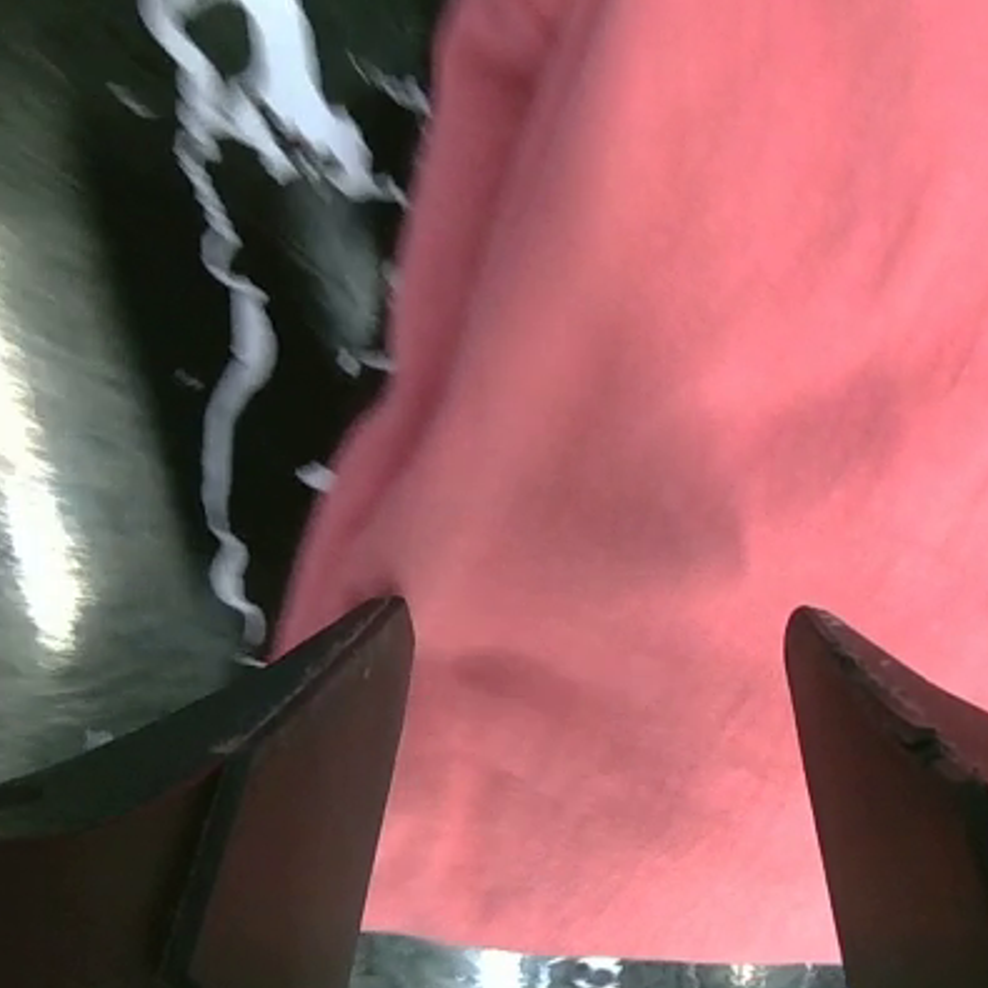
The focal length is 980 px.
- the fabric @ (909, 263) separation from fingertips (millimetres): 72
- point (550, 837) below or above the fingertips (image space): below
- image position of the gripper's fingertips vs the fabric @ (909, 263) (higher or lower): lower
